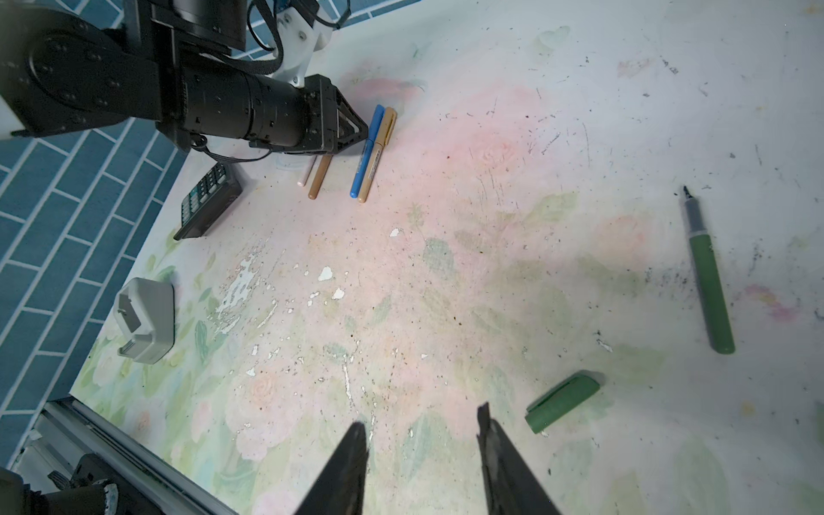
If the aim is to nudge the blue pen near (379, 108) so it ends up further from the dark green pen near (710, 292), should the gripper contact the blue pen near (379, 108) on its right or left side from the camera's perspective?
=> Right.
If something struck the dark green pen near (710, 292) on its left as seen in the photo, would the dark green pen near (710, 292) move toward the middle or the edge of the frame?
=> The edge.
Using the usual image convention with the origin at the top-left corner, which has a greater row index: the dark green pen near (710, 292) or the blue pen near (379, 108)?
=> The dark green pen.
